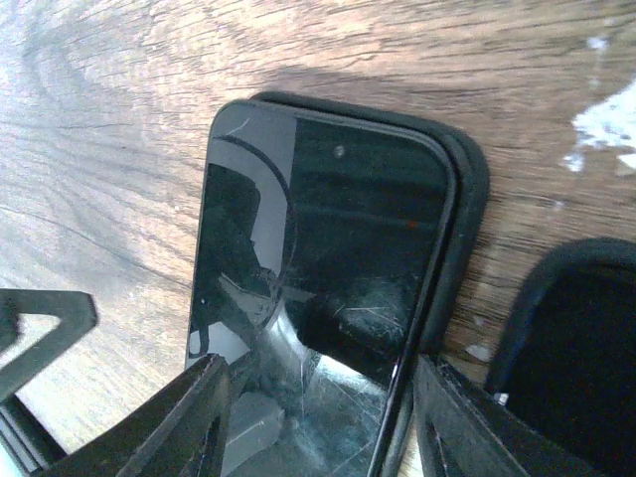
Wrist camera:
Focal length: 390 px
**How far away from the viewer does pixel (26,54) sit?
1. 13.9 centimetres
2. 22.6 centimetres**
2.

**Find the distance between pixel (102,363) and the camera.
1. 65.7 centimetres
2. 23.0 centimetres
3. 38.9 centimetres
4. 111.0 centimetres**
2.

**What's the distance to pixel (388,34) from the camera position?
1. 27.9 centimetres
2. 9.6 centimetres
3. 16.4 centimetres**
2.

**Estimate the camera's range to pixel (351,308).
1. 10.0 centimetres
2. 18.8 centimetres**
1.

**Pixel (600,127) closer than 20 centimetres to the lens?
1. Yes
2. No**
1.

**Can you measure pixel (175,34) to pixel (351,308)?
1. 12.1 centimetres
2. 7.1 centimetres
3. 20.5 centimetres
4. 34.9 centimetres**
1.

